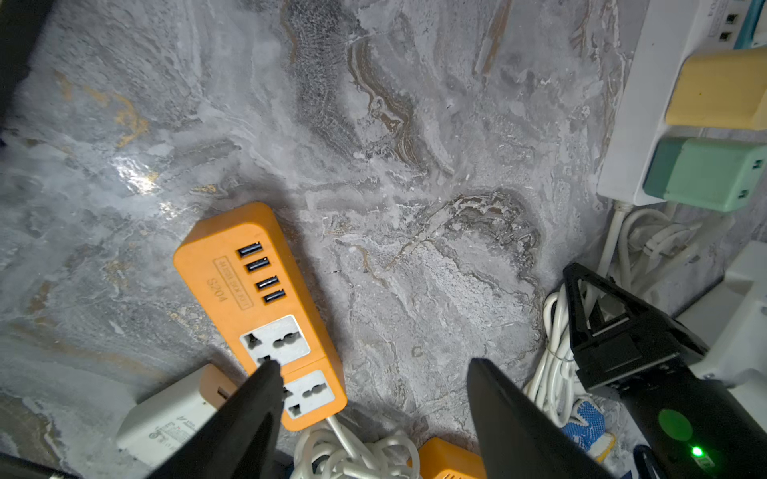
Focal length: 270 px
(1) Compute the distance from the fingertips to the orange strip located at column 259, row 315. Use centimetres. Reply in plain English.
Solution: From the end effector fingertips to the orange strip located at column 259, row 315 it is 9.7cm.
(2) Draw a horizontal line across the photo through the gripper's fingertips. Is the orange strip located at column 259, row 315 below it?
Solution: No.
